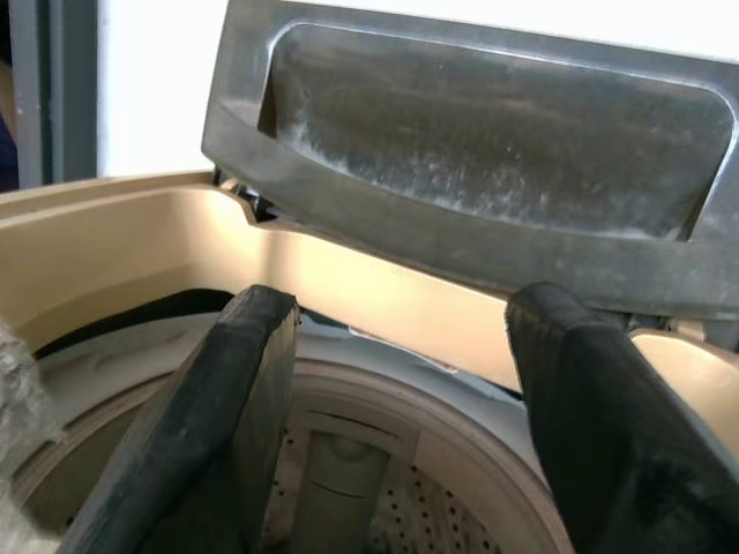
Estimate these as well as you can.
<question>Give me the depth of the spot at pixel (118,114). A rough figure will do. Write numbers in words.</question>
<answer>sixty-five centimetres</answer>
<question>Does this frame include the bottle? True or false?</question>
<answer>false</answer>
